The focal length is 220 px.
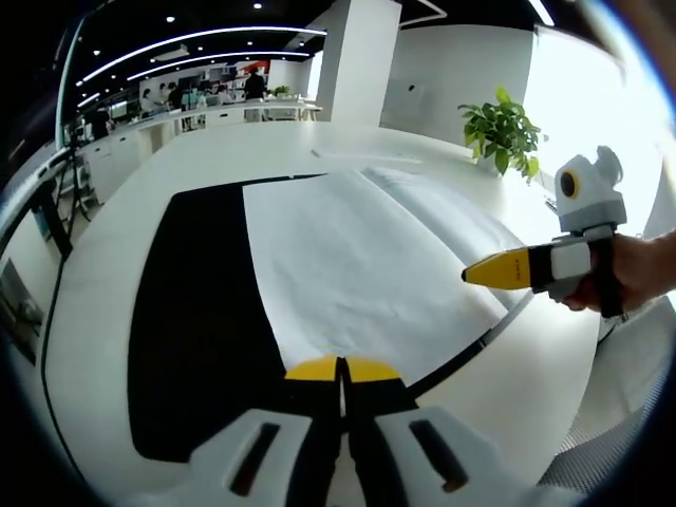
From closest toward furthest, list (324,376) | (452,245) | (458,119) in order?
(324,376) → (452,245) → (458,119)

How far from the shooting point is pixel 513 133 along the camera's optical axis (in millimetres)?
523

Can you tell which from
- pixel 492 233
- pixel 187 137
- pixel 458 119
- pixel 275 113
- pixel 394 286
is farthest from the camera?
pixel 275 113

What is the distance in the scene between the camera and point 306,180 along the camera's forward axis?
312mm

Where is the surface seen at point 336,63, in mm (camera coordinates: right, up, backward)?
(-52, 2312, -1974)

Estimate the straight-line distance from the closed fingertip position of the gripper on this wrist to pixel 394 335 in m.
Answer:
0.040

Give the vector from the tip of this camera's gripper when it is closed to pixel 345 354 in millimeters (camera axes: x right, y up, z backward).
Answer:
(0, -2, -10)

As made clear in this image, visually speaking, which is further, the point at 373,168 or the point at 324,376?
the point at 373,168

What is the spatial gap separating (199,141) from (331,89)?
2.430 meters

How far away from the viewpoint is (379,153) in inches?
20.59

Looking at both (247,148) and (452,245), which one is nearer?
(452,245)

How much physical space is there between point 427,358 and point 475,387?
1.81 inches

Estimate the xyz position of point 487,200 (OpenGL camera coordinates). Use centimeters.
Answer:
(32.9, 12.1, -41.1)

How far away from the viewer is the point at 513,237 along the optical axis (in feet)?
0.868

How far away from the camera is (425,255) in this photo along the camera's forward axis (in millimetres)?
202

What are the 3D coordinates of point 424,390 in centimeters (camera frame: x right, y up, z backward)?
(5.2, -8.5, -11.2)

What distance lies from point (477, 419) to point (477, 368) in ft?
0.135

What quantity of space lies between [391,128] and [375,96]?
82.1 centimetres

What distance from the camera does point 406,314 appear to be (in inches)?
5.95

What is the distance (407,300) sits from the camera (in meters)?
0.161

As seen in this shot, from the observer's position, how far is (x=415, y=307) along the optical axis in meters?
0.156

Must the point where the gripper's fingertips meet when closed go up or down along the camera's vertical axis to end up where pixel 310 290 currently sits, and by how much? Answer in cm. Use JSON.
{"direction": "up", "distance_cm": 3.2}

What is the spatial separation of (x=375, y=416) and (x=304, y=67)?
767.8 cm

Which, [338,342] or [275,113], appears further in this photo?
[275,113]

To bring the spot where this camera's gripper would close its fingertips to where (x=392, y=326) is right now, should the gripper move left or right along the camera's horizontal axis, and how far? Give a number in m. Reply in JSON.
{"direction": "right", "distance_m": 0.032}

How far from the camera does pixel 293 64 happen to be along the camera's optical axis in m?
4.799

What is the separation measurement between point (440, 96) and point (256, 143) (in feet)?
9.717
